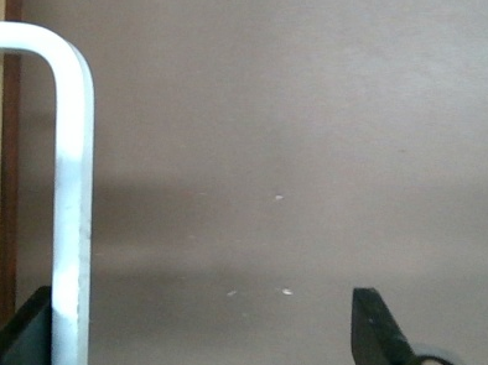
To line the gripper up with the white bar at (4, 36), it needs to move 57 millimeters to the left.
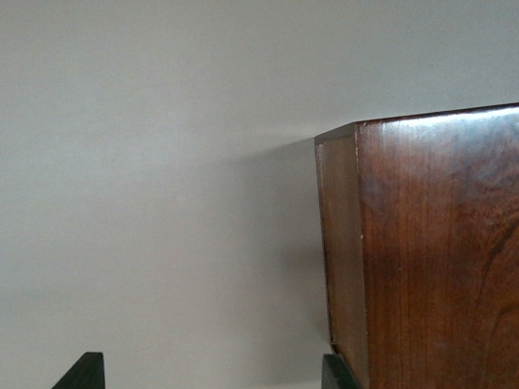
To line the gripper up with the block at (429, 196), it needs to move 202 millimeters to the right.
